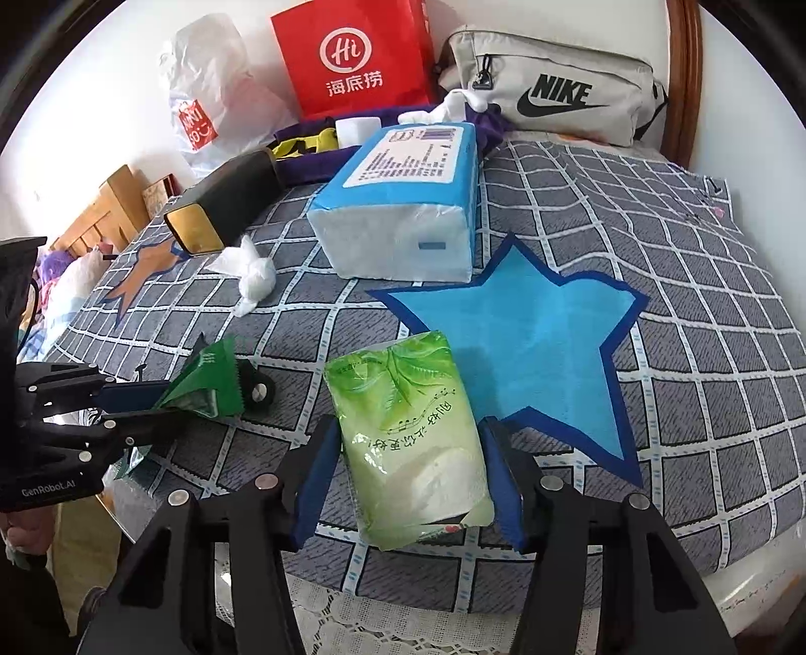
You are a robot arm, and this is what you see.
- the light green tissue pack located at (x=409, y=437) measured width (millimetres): 48
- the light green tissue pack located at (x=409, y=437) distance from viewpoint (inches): 4.2
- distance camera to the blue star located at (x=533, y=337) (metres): 0.146
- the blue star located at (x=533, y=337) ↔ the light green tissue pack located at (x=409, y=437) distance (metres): 0.082
